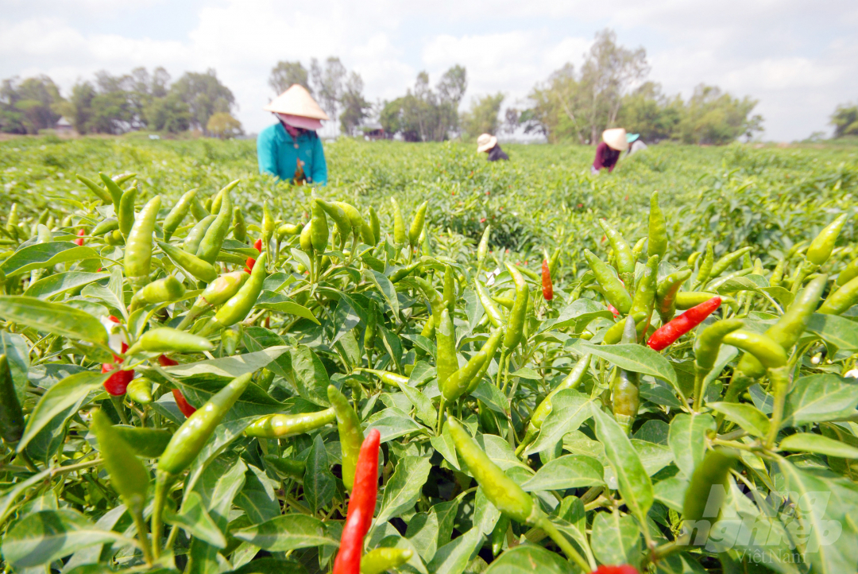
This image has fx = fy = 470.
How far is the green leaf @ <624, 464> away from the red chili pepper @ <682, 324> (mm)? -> 98 millimeters
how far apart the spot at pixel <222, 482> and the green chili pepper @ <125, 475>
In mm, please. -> Just about 49 millimeters.
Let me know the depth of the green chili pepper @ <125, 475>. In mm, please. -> Close to 245 millimeters.
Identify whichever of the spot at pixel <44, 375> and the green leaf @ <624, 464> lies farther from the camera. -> the spot at pixel <44, 375>
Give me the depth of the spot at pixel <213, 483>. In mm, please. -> 269 millimeters or so.
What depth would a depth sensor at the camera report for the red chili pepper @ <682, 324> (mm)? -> Its depth is about 299 millimeters.
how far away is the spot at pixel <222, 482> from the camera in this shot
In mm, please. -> 269 millimeters from the camera.
